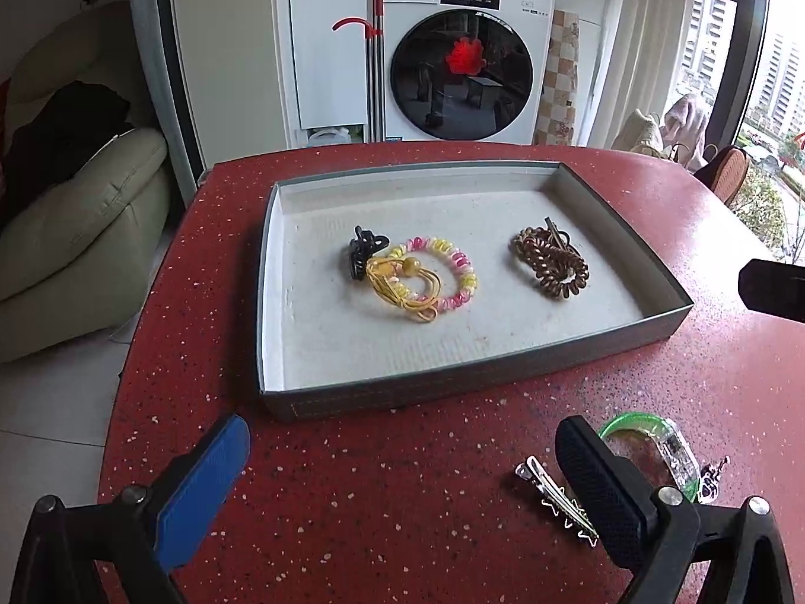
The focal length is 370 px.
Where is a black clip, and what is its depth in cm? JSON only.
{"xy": [365, 244], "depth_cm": 25.3}
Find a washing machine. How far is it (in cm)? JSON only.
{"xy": [467, 32], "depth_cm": 90.1}
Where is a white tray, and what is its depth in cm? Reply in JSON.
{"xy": [336, 349], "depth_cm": 21.9}
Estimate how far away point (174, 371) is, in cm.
21.0
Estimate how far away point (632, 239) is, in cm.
26.0
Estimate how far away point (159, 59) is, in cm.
60.2
